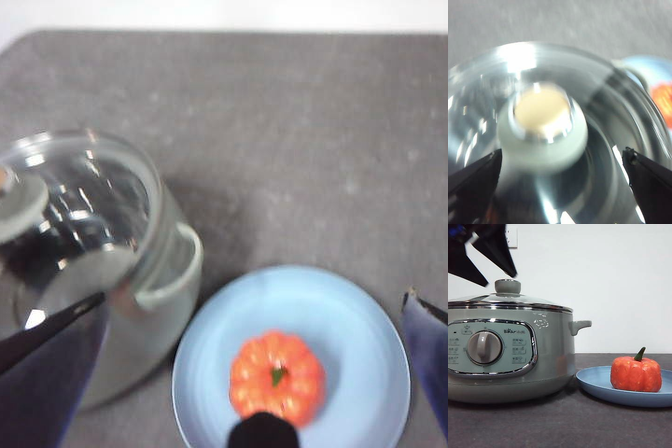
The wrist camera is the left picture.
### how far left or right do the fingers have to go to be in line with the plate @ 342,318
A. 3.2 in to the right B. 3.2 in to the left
A. 3.2 in to the right

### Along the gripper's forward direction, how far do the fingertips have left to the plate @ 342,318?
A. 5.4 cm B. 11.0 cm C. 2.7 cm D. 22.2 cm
D. 22.2 cm

